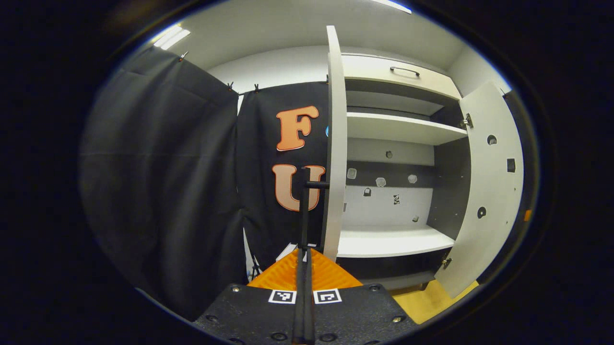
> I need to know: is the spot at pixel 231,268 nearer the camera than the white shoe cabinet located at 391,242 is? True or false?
False
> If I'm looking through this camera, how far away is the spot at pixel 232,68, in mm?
About 1193 millimetres
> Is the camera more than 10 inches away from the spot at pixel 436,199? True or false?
True
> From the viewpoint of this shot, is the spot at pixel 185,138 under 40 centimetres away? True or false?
False
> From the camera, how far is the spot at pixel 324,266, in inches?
About 4.1 inches
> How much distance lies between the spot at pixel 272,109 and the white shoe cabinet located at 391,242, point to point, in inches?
About 43.2 inches
